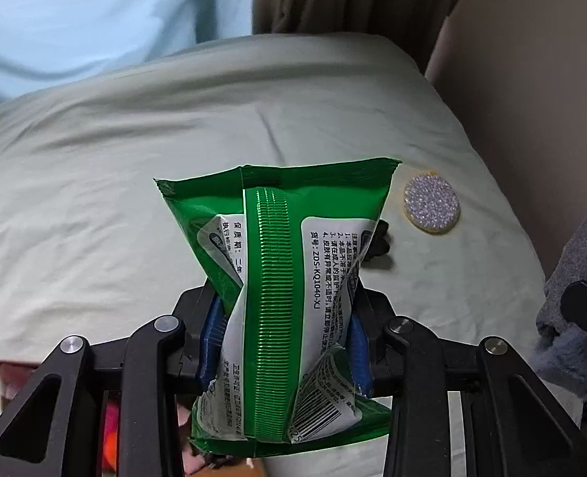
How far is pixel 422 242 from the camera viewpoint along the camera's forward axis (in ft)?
1.551

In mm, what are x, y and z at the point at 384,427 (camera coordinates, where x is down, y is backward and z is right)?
(73, -105, 34)

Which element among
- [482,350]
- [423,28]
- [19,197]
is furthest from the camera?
[423,28]

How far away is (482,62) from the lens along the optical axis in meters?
0.599

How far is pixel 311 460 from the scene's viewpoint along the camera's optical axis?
326 millimetres

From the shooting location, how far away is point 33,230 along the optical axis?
404 millimetres

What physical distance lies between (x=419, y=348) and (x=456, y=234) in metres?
0.471

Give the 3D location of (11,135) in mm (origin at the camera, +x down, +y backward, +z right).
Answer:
(-189, -459, -593)

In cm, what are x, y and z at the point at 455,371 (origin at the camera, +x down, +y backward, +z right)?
(3.7, -7.3, 4.2)

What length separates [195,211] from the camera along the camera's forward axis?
99mm

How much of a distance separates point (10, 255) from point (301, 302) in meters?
0.546

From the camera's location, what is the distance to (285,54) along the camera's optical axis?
22.71 inches

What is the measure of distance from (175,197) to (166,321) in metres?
0.042

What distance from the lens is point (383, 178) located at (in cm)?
10.5

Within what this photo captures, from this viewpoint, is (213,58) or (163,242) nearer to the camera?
(163,242)

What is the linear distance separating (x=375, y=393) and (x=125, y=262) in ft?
1.385

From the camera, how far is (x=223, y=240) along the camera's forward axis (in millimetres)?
94

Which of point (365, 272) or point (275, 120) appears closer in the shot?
point (365, 272)

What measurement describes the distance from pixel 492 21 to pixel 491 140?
29.4cm

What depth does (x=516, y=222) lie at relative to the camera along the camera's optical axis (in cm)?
50.4

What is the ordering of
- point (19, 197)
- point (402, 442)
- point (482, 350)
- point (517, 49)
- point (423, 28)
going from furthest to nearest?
point (423, 28)
point (517, 49)
point (19, 197)
point (482, 350)
point (402, 442)

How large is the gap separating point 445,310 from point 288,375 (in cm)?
41.0
